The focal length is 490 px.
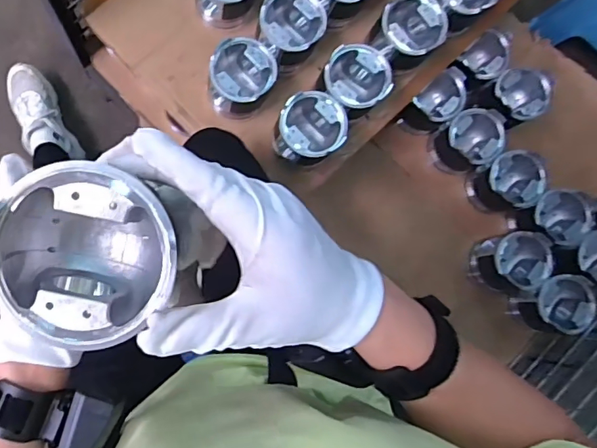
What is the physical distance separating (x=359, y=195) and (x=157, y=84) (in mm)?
440

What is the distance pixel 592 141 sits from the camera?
1.070 metres

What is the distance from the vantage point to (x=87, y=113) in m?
1.069

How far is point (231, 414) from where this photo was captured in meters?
0.335

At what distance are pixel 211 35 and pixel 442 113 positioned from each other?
1.391 ft

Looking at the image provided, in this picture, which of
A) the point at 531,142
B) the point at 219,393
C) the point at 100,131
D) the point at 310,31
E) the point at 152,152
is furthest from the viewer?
the point at 531,142

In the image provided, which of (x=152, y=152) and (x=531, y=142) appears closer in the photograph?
(x=152, y=152)

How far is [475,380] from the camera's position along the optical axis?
1.177 ft

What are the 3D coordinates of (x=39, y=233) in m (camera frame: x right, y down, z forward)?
(-0.157, 0.006, 0.274)

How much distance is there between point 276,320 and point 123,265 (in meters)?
0.107

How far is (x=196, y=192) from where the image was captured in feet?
0.810

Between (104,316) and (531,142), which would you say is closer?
(104,316)

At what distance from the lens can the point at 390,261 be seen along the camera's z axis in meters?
0.985

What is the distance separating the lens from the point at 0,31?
1.016 meters

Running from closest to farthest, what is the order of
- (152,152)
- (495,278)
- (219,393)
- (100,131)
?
(152,152), (219,393), (495,278), (100,131)

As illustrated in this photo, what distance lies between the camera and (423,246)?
0.967 m

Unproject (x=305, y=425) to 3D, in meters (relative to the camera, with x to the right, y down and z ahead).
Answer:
(0.002, 0.118, 0.294)

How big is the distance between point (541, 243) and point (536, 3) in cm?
77.4

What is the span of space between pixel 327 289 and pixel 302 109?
0.552 m

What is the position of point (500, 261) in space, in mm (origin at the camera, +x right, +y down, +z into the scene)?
(328, 65, 923)

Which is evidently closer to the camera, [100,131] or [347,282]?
[347,282]

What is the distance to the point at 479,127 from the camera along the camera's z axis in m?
0.970

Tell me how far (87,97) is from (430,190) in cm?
76.1
